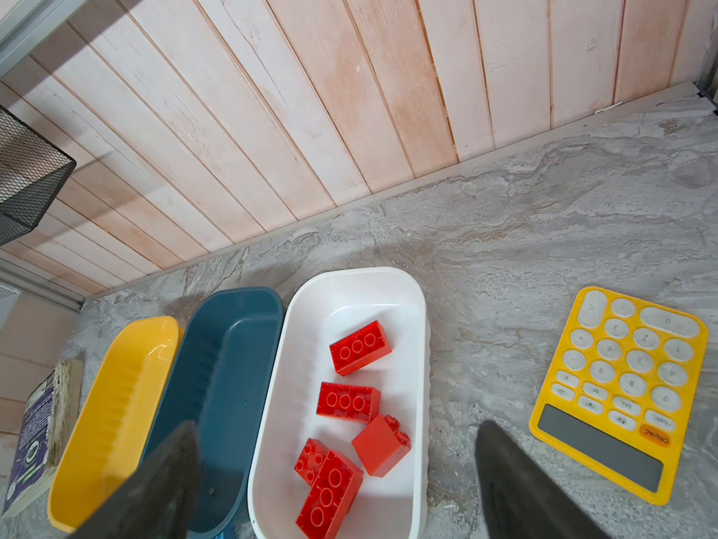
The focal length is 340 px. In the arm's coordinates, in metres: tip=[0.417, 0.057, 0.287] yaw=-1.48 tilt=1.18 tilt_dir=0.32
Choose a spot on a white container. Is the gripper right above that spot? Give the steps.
White container: at (347, 298)
Where the gripper would land: (487, 494)
Offset right in the picture ≈ -0.111 m
Offset up in the picture ≈ 0.190 m
Picture right, in the arm's axes = (cos(yaw), sin(yaw)) = (cos(-1.48), sin(-1.48)) = (0.091, -0.996)
Picture up, in the arm's axes = (-sin(yaw), cos(yaw)) = (0.996, 0.091)
Move = offset right · picture right + offset up · picture up = -0.111 · (0.091, -0.996) + 0.190 · (0.996, 0.091) = (0.179, 0.128) m
New position = tip + move = (0.417, 0.057) + (0.179, 0.128) = (0.596, 0.185) m
Distance to move = √(0.179² + 0.128²) = 0.220 m
Lined up (within 0.02 m)? 0.220 ≥ 0.02, so no
